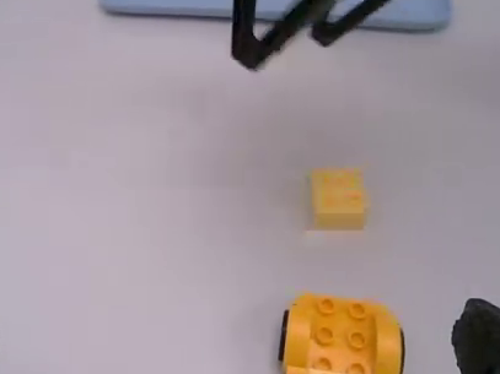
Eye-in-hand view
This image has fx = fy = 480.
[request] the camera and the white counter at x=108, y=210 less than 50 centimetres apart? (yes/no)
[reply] Yes.
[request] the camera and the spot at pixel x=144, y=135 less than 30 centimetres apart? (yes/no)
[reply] No.
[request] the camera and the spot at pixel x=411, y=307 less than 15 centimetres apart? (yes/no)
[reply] No.
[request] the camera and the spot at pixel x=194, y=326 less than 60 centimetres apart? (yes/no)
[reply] Yes.
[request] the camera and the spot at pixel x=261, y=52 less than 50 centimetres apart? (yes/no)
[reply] Yes.
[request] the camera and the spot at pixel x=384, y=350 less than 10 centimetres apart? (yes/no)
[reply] No.
